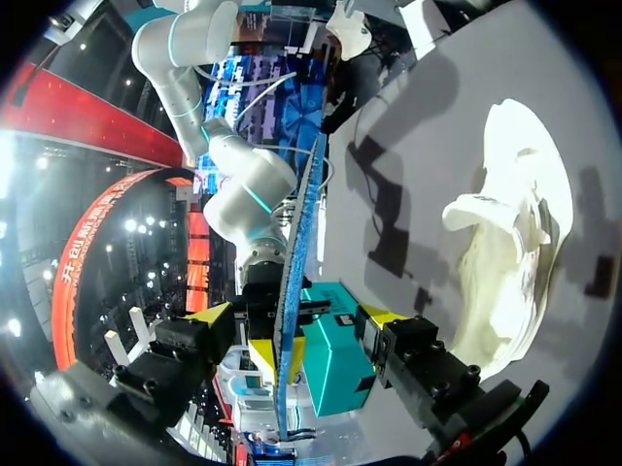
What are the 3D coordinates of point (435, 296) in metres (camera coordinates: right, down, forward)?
(0.219, 0.107, 0.280)

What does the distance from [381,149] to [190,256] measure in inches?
261.94

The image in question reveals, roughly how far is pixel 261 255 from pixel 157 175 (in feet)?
19.881

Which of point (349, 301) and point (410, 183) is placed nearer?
point (410, 183)

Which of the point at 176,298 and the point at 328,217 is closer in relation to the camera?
the point at 328,217

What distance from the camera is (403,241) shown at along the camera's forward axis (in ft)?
1.268

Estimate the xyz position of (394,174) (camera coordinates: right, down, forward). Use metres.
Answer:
(0.202, -0.131, 0.421)

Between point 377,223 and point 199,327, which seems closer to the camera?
point 199,327

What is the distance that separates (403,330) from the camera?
0.067 meters

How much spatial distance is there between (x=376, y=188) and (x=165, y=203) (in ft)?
21.341

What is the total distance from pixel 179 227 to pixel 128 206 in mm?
2109

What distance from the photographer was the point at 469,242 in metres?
0.221

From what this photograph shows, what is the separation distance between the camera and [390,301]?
1.369 feet

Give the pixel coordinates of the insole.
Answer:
(291, 292)

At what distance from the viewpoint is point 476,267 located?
0.131 m

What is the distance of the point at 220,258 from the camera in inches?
237.61

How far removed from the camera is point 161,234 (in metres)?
5.248

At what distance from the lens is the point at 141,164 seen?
3.850 metres

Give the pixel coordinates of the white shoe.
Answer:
[511, 243]
